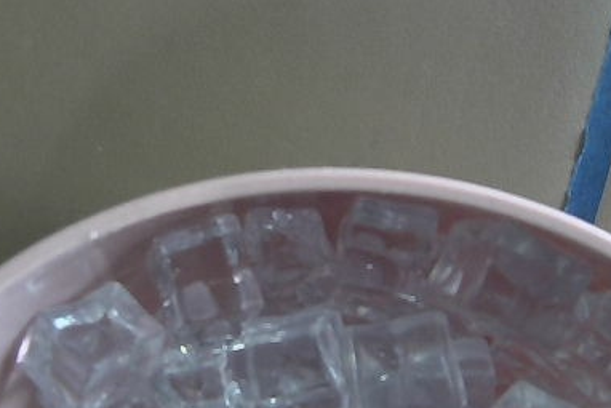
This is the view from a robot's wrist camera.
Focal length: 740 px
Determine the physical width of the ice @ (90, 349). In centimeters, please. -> 3.0 cm
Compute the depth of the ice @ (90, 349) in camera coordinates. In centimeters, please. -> 17.0 cm
